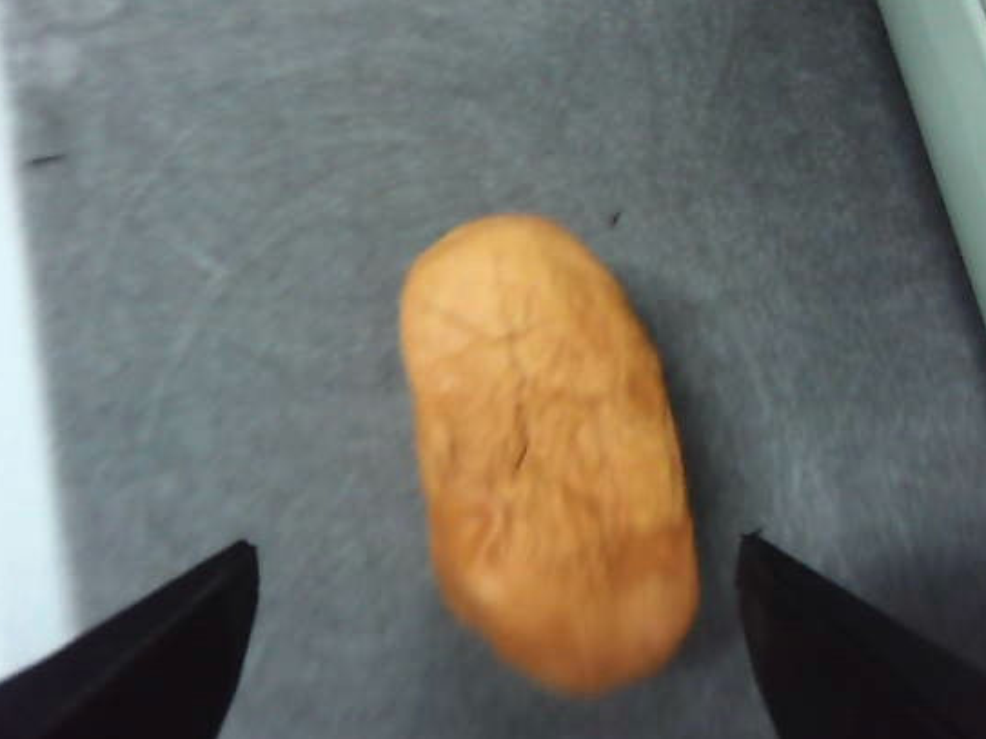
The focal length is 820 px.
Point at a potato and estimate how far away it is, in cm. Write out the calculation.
Pixel: (545, 447)
Endpoints: (515, 215), (584, 692)
Size in the image = √((584 - 515)² + (692 - 215)²) = 482 px
Real size ≈ 9.0 cm
Distance = focal length · real size / size in the image = 820 · 9.0 / 482 = 15.3 cm
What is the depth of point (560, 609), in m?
0.14
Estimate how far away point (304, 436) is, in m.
0.19
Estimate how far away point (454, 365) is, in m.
0.15
